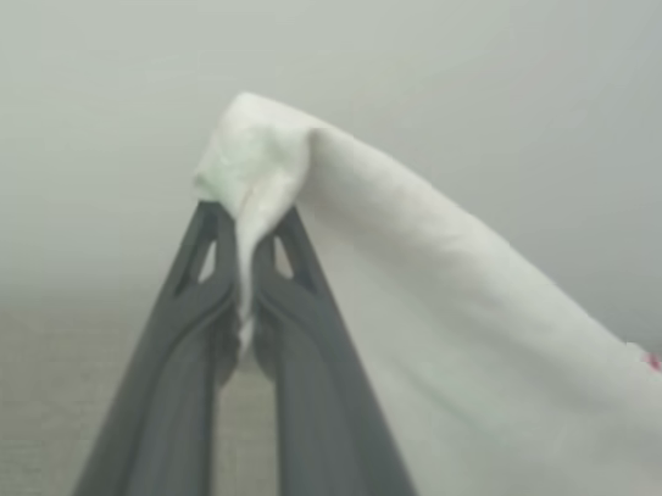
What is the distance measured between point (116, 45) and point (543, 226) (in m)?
0.484

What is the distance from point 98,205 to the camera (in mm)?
590

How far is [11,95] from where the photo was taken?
52.2 centimetres

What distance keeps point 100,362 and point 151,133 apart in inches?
9.78

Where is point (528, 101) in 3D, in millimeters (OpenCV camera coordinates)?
(197, -148, 605)

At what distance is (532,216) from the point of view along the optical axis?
2.208 feet

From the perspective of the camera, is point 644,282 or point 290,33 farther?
point 644,282

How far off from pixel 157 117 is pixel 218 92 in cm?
6.4

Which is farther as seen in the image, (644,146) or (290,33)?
(644,146)

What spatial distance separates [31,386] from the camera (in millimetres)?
366

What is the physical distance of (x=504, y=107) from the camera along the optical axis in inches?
23.76

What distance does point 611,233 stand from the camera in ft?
2.297

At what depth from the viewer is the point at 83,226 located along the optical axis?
1.966 feet

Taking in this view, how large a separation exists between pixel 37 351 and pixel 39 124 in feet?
0.820

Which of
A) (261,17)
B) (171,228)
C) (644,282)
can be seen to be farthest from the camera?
(644,282)

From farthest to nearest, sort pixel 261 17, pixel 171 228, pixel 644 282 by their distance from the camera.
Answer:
pixel 644 282 → pixel 171 228 → pixel 261 17

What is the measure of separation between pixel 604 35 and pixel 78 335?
543 mm

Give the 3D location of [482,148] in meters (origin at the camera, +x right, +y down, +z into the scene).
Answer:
(0.154, -0.104, 0.622)

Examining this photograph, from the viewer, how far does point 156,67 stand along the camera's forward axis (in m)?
0.530

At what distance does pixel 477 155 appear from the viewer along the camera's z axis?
2.053ft

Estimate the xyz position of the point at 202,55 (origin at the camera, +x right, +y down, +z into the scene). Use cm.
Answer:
(-11.9, -17.9, 53.1)

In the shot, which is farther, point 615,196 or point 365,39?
point 615,196

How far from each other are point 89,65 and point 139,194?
0.138 metres
